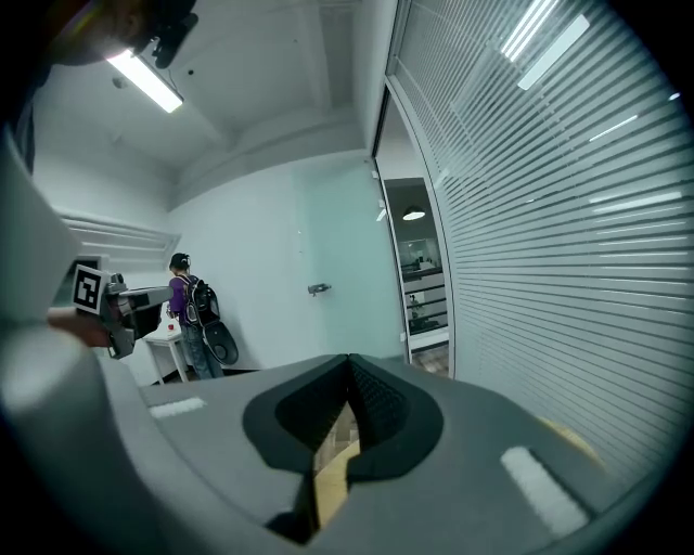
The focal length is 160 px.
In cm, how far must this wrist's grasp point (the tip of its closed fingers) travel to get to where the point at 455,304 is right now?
75.9

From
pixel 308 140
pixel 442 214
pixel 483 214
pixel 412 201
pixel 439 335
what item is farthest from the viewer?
pixel 412 201

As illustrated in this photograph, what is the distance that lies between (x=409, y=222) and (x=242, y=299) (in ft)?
8.021

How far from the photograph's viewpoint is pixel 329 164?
1.540 m

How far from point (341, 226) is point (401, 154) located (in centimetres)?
125.5

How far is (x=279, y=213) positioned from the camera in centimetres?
157.2

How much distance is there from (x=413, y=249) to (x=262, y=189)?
6.940 feet

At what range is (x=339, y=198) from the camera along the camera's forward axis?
155.2cm

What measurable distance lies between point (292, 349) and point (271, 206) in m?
1.560

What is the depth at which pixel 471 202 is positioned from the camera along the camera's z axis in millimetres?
482

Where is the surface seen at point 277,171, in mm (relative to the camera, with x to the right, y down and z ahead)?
(-806, -1136, 1557)

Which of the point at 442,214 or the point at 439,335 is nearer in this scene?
the point at 442,214

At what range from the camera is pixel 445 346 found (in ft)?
5.766

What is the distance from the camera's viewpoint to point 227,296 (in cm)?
161.9

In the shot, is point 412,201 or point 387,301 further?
point 412,201

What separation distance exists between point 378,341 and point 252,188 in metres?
2.197

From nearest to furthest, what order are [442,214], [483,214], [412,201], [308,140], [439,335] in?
1. [483,214]
2. [442,214]
3. [308,140]
4. [439,335]
5. [412,201]

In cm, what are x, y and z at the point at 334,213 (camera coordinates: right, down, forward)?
(-15.0, -60.4, 155.9)

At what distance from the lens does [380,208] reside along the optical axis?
1552 millimetres

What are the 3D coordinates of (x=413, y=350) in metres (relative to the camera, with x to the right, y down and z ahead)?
(0.765, 0.920, 1.775)

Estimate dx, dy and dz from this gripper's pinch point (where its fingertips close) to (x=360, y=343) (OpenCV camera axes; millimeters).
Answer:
(120, 665, 1506)

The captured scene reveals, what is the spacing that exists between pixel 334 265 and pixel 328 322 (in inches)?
23.02

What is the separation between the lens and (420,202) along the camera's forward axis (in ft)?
7.774

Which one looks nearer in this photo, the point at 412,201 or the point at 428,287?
the point at 428,287

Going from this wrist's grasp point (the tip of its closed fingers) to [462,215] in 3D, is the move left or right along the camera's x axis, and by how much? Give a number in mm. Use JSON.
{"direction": "right", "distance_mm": 446}

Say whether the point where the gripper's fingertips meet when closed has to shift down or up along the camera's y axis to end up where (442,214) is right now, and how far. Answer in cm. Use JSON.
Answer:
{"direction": "up", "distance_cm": 32.3}

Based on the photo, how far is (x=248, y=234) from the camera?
1.587 metres
